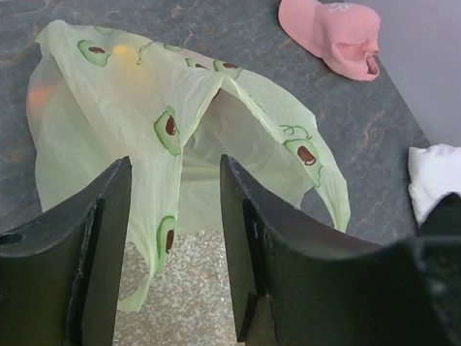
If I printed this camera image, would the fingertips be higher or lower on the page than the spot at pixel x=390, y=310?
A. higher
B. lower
A. higher
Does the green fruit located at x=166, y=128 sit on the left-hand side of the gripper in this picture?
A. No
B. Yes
B. Yes
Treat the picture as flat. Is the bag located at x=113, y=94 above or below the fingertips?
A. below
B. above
B. above
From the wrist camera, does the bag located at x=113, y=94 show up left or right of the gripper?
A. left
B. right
A. left
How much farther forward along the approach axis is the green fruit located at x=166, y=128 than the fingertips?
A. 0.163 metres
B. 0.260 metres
A. 0.163 metres
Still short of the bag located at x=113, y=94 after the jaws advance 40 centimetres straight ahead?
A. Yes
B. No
B. No
